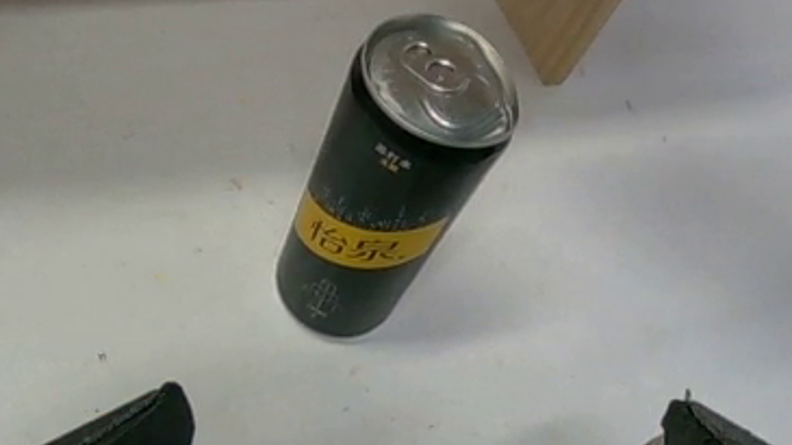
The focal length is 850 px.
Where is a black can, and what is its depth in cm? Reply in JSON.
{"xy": [424, 118], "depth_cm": 26.6}
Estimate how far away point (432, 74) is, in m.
0.274
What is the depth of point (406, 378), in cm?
38.9
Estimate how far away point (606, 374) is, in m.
0.431
